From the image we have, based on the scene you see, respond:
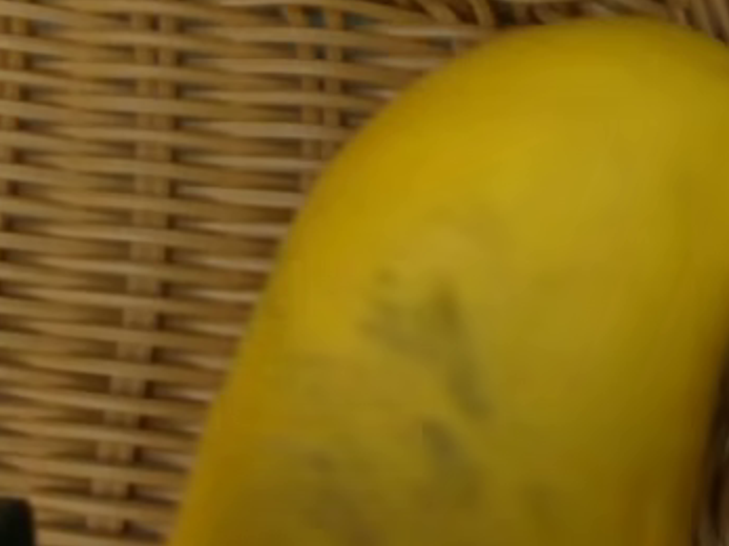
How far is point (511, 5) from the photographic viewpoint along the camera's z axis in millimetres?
198

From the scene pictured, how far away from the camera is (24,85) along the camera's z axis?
0.659 ft

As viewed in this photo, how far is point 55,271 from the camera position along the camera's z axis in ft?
0.653

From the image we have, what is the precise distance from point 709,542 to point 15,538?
106 mm

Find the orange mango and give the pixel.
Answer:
[465, 418]

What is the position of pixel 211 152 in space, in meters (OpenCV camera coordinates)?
(-0.024, -0.019, 0.199)

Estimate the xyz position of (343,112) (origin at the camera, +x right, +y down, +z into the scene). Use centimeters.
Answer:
(-0.3, -2.5, 19.9)

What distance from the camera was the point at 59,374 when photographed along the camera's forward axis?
0.198 metres

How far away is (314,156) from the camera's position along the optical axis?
0.649 ft

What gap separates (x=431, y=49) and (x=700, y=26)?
4.1 centimetres

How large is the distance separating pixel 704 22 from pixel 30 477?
12.2 centimetres

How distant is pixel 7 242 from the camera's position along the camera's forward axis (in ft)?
0.654

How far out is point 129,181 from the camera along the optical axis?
201mm

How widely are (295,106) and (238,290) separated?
3.0 cm

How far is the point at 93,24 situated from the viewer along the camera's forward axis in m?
0.201
